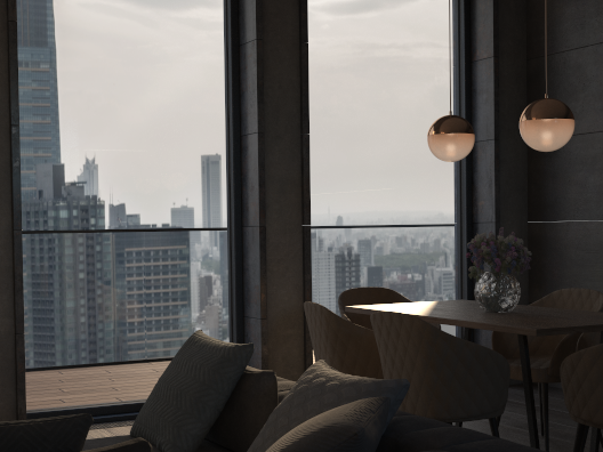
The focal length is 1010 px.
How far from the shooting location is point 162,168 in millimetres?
6490

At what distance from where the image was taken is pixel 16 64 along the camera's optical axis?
5751 mm

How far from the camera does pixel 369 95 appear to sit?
7253 mm

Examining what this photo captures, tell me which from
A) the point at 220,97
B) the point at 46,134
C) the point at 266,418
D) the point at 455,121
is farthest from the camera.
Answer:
the point at 220,97

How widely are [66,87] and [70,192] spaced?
65cm

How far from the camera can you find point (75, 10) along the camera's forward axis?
20.4 ft

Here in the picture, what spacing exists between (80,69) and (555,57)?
3.37 meters

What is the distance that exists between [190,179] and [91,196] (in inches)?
26.6

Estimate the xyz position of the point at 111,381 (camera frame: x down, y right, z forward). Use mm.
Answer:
(988, -1206, 6310)

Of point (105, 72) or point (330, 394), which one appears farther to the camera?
point (105, 72)

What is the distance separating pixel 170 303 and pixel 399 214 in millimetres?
1872

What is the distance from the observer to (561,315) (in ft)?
15.3

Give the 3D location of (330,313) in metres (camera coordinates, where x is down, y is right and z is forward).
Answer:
(0.40, 0.13, 4.63)

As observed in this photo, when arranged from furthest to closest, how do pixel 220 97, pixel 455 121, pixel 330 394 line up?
pixel 220 97, pixel 455 121, pixel 330 394

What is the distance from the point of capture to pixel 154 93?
21.2 ft

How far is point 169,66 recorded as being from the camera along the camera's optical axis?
257 inches

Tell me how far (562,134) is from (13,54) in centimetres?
311

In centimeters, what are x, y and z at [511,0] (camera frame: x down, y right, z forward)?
(-165, 153, 753)

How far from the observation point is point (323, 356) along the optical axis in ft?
15.6

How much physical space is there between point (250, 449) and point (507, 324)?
1.48 metres

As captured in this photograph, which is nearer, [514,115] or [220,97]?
[220,97]

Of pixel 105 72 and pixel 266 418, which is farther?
pixel 105 72

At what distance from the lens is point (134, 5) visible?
6411mm
